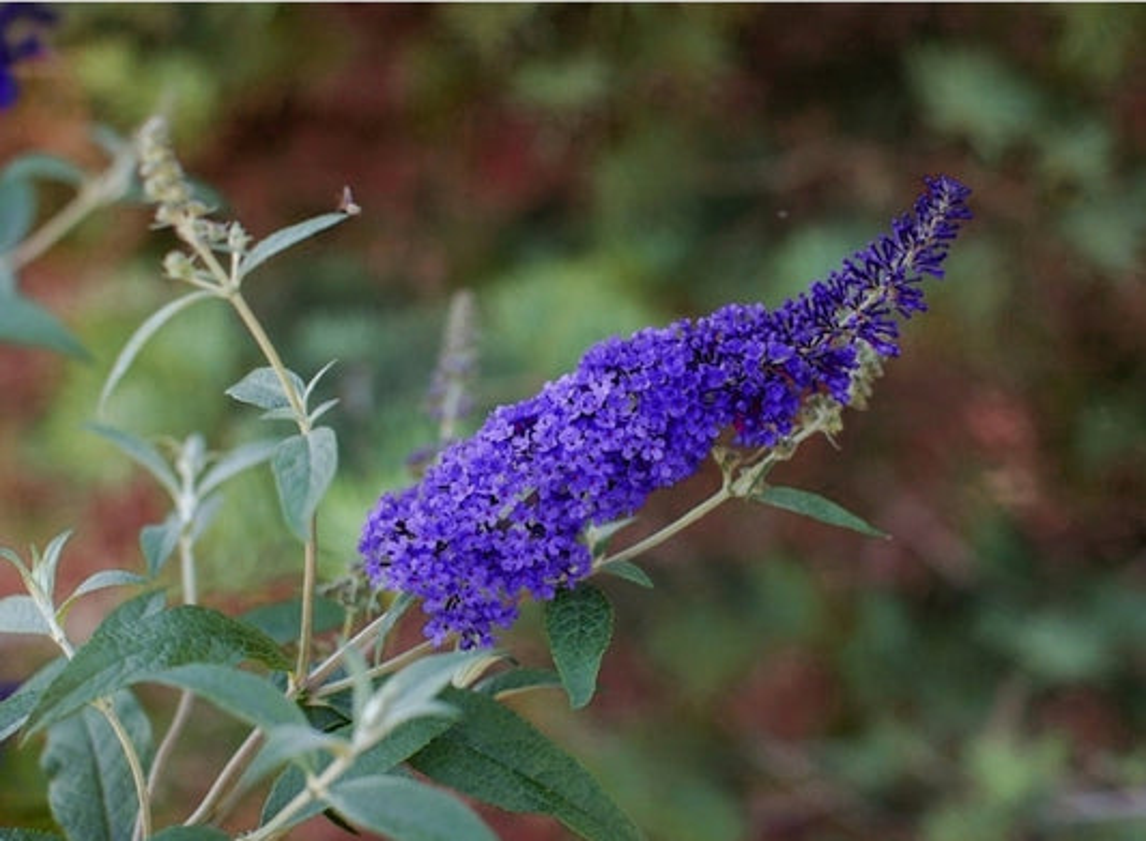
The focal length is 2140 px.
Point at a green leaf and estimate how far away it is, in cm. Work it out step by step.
Location: (151, 654)
Endpoints: (33, 710), (250, 626)
Size in pixels = sqrt((250 - 33)**2 + (710 - 626)**2) = 233 px
Physical size ~ 5.8 cm
Depth = focal length * physical size / size in pixels = 2140 * 5.8 / 233 = 53.3 cm
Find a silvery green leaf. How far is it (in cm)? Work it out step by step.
Location: (815, 508)
Endpoints: (762, 491), (886, 534)
Size in pixels = sqrt((886 - 762)**2 + (534 - 491)**2) = 131 px
Physical size ~ 3.6 cm
Depth = focal length * physical size / size in pixels = 2140 * 3.6 / 131 = 58.8 cm
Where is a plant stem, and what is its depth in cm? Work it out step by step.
Location: (185, 693)
Endpoints: (153, 792), (188, 525)
Size in pixels = sqrt((188 - 153)**2 + (792 - 525)**2) = 269 px
Physical size ~ 8.1 cm
Depth = focal length * physical size / size in pixels = 2140 * 8.1 / 269 = 64.4 cm
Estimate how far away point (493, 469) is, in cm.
55.2
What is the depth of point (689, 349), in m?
0.56
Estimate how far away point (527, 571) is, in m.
0.56
